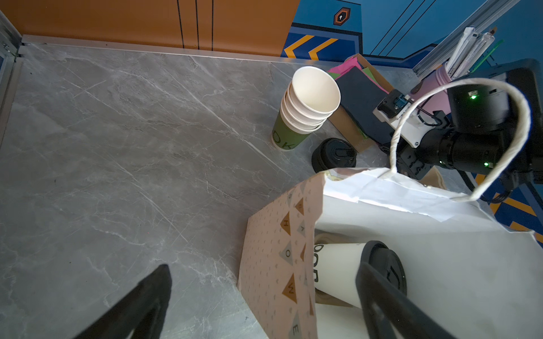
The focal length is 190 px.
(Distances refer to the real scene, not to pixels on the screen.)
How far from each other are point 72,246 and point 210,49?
0.495 m

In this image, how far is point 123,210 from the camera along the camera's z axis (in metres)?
0.322

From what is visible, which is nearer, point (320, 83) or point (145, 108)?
point (320, 83)

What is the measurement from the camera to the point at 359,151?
496mm

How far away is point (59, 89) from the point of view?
0.364m

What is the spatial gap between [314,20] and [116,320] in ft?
2.077

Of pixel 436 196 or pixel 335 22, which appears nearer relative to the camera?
pixel 436 196

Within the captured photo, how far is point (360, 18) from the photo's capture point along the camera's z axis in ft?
1.738

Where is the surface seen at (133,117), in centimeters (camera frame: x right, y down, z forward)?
(-26.1, -9.1, 38.2)

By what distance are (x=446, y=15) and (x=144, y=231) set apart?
960mm

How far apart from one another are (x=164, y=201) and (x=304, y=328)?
31.1 cm

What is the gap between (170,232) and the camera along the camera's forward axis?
1.076ft

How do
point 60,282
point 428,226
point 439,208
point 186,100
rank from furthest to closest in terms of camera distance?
point 186,100
point 60,282
point 428,226
point 439,208

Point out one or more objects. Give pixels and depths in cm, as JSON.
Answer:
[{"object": "takeout coffee", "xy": [338, 270], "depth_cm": 26.3}, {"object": "paper bag", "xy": [282, 234], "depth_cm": 16.6}]

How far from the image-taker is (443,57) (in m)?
0.681

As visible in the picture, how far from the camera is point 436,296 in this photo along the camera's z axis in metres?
0.224

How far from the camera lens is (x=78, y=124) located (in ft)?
1.152

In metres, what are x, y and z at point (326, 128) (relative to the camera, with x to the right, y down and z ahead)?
(0.163, -0.093, 0.504)
